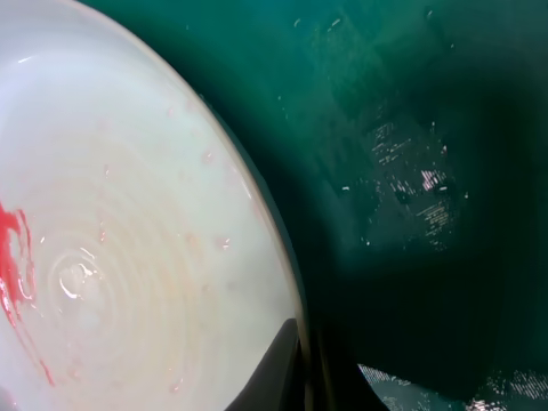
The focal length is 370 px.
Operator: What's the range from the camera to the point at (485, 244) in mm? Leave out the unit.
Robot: 75
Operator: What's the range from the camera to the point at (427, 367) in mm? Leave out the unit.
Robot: 85
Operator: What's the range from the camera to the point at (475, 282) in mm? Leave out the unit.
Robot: 77
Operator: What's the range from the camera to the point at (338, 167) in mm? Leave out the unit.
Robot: 88
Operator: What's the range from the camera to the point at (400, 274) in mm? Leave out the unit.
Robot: 85
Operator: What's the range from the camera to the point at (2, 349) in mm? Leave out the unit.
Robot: 160
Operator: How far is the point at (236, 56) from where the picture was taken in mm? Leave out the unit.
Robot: 95
